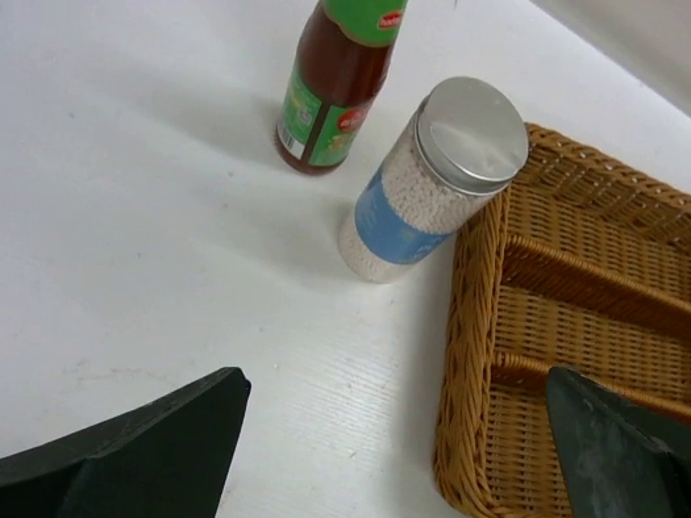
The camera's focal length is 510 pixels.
1. Are you pointing at the green-capped red bottle at pixel (348, 38) closely enough that the miss is under 2 cm? Reply YES or NO.
NO
2. Which way should the end effector shift to line up with the tray at pixel (596, 270), left or right?
right
3. How far off is the jar at pixel (462, 147) from the hand's fingertips?
approximately 13.6 cm
4. How much reach is still needed along the approach axis to get level with the green-capped red bottle at pixel (348, 38)?
approximately 19.1 cm
5. How far in front of the tool tip does the tray at pixel (596, 270) sit along the tool axis, ignoring sideways offset?
approximately 18.5 cm
